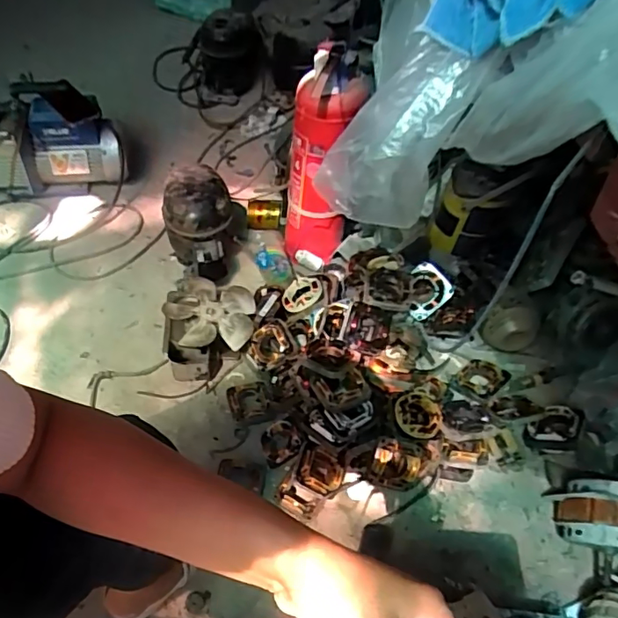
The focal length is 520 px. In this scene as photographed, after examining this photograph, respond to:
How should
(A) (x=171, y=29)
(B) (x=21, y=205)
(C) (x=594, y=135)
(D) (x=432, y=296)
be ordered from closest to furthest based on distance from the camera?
(C) (x=594, y=135) < (D) (x=432, y=296) < (B) (x=21, y=205) < (A) (x=171, y=29)

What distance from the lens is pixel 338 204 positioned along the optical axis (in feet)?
2.202

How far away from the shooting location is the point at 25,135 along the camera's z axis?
1.193 m

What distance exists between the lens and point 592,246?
47.20 inches

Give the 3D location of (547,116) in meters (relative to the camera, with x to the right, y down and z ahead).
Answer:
(0.183, -0.145, 0.513)

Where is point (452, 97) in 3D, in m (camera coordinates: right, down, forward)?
(0.131, -0.199, 0.613)

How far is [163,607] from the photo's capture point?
0.720 meters

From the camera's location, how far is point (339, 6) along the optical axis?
64.70 inches

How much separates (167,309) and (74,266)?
0.335 m

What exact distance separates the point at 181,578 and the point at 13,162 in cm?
102.1

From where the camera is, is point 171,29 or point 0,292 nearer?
point 0,292

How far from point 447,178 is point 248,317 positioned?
563 mm

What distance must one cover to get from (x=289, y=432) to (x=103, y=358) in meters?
0.416

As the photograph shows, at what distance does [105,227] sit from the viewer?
1276 mm

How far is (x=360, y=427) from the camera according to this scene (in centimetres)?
87.5

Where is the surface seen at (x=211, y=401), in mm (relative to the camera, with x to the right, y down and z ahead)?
(-194, 184, 984)

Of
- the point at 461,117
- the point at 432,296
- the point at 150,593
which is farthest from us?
the point at 432,296

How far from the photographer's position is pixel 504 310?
3.552 ft

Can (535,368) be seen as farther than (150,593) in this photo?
Yes

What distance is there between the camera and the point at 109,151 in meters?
1.278

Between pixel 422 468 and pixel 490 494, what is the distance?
0.139 meters

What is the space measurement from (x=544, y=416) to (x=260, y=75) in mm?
1161

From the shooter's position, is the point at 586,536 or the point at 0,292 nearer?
the point at 586,536
